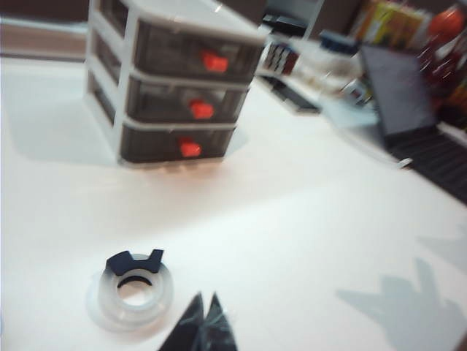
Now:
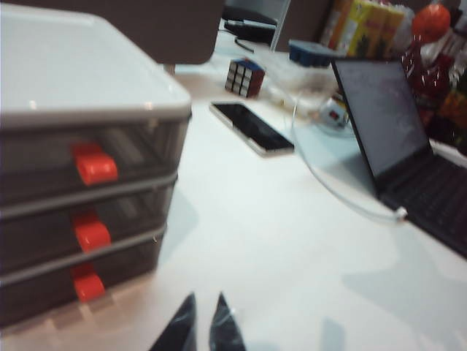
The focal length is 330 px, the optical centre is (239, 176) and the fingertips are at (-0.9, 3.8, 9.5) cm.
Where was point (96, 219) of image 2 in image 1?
[203, 102]
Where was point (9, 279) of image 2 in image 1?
[152, 127]
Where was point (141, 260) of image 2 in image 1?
[215, 148]
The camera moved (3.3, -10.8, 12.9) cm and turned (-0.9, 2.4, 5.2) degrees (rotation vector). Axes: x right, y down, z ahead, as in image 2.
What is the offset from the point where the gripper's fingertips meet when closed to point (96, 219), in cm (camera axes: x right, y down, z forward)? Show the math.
Same point in image 1: (203, 102)
Lens distortion: small
With the camera's turn undone = (203, 102) rotated by (0.9, -2.4, -5.2) degrees = (182, 100)
Parallax in y = 100 - 219 = -119 px
Pixels from centre = 100 - 176 = -76 px
Depth = (focal length · move down - pixels from centre · move ahead) / parallax = (330 · (-10.8) - (-76) · 12.9) / (-119) = (-3564 - (-980.4)) / (-119) = -2583.6 / (-119) = 21.7 cm
Right of the camera = (x - centre x) · depth / focal length = (96 - 239) · 21.7 / 330 = -9.4 cm
Down from the camera = (y - centre y) · depth / focal length = (219 - 176) · 21.7 / 330 = 2.8 cm
From the fingertips = (right, down, depth) - fingertips = (-9.4, 2.8, 21.7) - (-0.9, 3.8, 9.5) = (-8.5, -1.0, 12.2) cm
Would the fingertips close on that exact spot? no
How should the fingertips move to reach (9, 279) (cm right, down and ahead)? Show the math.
Same point in image 1: (152, 127)
Lens distortion: small
With the camera's turn undone = (152, 127) rotated by (0.9, -2.4, -5.2) degrees = (132, 130)
Parallax in y = 130 - 279 = -149 px
Pixels from centre = 130 - 176 = -46 px
Depth = (focal length · move down - pixels from centre · move ahead) / parallax = (330 · (-10.8) - (-46) · 12.9) / (-149) = (-3564 - (-593.4)) / (-149) = -2970.6 / (-149) = 19.9 cm
Right of the camera = (x - centre x) · depth / focal length = (9 - 239) · 19.9 / 330 = -13.9 cm
Down from the camera = (y - centre y) · depth / focal length = (279 - 176) · 19.9 / 330 = 6.2 cm
From the fingertips = (right, down, depth) - fingertips = (-13.9, 6.2, 19.9) - (-0.9, 3.8, 9.5) = (-13.0, 2.4, 10.4) cm
Would the fingertips close on that exact spot? no
